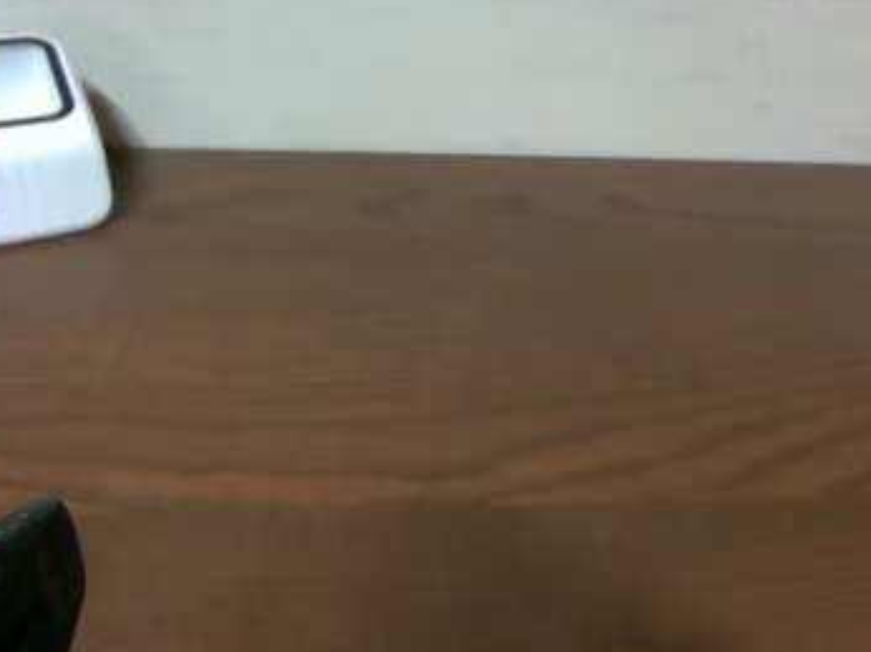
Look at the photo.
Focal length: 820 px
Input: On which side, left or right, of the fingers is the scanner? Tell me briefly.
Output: My answer: left.
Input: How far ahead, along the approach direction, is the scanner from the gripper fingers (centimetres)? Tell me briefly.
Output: Looks like 36.0 centimetres.
